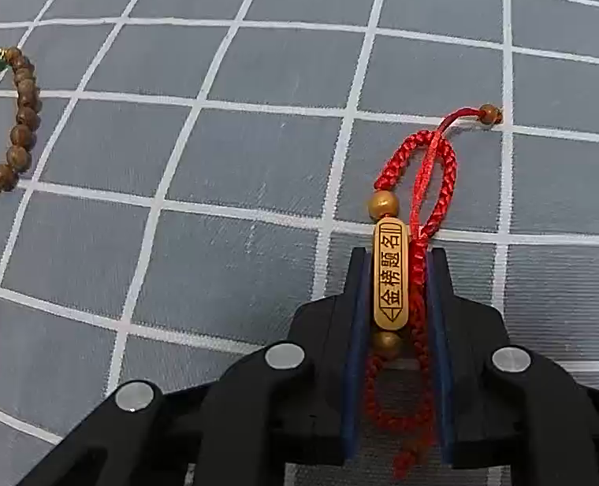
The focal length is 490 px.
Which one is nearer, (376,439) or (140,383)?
(140,383)

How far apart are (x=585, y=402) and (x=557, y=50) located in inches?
5.39

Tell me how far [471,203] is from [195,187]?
0.263 feet

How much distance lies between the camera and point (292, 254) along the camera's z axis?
0.430 feet

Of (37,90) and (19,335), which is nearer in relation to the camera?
(19,335)

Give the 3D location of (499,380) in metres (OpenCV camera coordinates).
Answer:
(0.031, 0.024, 0.073)

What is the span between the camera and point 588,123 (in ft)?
0.444

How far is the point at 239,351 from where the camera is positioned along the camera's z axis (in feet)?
0.406

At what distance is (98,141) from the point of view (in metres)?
0.151

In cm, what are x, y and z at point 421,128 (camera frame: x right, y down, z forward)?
(3.7, -3.5, 14.1)

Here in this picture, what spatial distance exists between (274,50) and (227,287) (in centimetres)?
8.3

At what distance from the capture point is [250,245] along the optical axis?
0.437ft

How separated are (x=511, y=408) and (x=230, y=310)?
0.252 ft

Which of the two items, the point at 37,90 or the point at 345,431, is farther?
the point at 37,90

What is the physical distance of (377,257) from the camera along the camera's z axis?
0.117 m

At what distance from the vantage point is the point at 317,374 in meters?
0.082

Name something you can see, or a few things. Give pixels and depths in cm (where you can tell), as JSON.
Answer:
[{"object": "red braided cord bracelet", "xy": [437, 161]}, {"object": "gold engraved bar", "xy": [391, 278], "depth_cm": 11.5}]

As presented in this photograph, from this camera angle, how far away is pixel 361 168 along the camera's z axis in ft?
0.453
